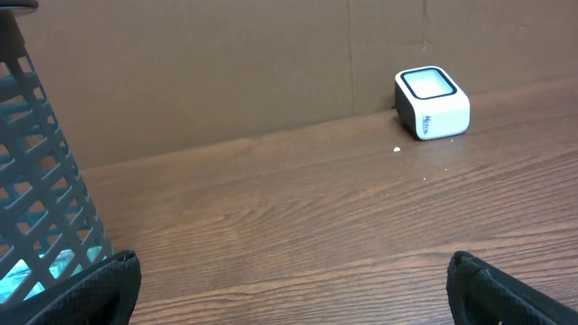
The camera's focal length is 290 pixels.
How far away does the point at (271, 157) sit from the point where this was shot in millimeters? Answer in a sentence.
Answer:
The camera is 531 mm from the point at (271, 157).
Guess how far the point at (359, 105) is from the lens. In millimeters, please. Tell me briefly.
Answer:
Depth: 626 mm.
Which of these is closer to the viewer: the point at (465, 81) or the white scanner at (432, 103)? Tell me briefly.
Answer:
The white scanner at (432, 103), it seems.
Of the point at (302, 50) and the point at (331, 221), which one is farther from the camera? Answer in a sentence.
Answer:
The farther one is the point at (302, 50).
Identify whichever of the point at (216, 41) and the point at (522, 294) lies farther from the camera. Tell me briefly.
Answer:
The point at (216, 41), by depth.
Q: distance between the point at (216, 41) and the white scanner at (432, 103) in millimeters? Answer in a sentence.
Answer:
It comes to 399 mm.
